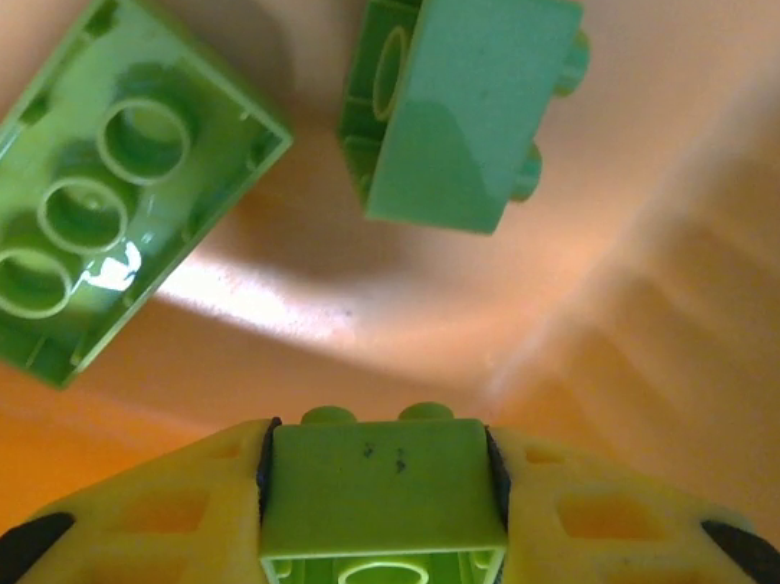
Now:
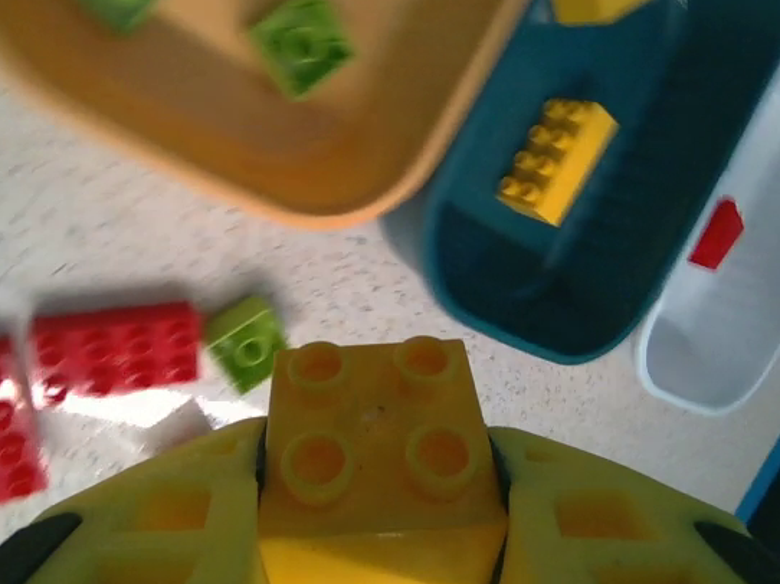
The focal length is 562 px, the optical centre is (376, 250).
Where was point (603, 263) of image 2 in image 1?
out of view
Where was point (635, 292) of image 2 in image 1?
out of view
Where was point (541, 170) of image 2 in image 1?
out of view
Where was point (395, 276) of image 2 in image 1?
hidden
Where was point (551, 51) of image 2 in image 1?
out of view
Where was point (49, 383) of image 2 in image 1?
out of view
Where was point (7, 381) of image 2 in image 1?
out of view
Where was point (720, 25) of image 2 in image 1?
out of view
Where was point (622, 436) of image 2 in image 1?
out of view
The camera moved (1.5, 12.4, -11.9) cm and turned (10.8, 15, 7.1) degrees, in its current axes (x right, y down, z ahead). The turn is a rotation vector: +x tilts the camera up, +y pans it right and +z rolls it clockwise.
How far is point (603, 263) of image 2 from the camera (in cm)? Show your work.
Match in image 1: out of view, so can't triangulate
Depth by eye ≈ 32.6 cm
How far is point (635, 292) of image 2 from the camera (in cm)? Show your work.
Match in image 1: out of view, so can't triangulate
Depth by eye ≈ 30.9 cm
